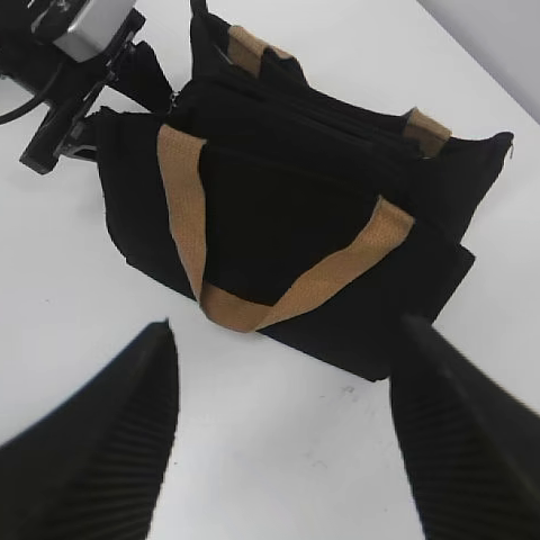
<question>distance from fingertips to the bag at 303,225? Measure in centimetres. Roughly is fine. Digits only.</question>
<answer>21</answer>
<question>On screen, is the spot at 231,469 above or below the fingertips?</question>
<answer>below</answer>
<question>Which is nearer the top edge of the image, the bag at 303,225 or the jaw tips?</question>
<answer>the bag at 303,225</answer>
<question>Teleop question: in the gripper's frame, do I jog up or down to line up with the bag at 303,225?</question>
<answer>down</answer>
